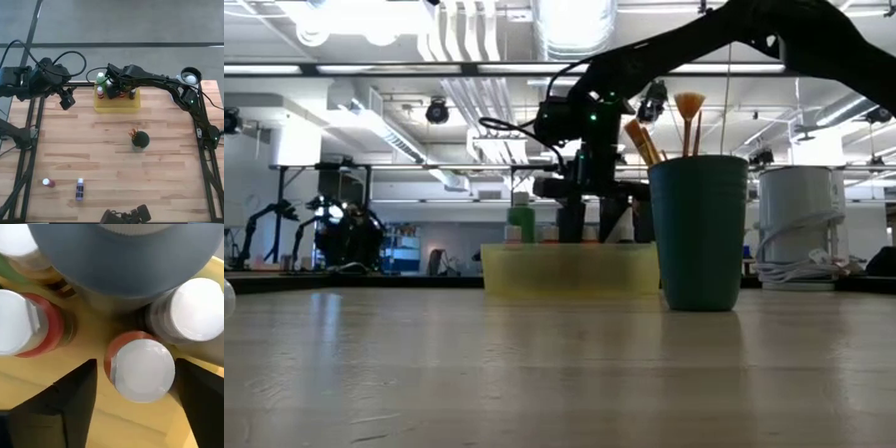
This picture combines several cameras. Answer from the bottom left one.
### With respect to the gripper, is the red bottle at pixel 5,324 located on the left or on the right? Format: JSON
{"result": "left"}

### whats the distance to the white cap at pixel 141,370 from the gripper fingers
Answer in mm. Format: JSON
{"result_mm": 29}

